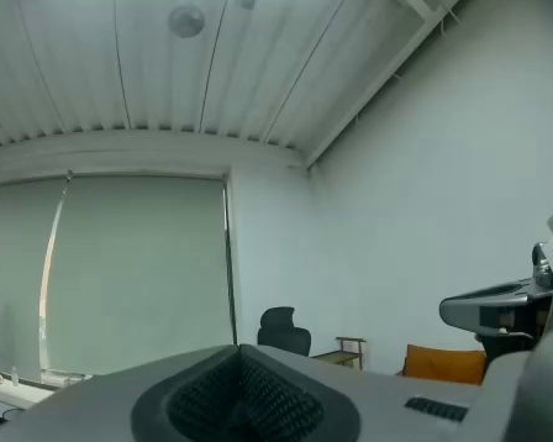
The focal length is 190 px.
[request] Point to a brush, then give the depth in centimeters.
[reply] I don't see the brush anywhere in the frame.
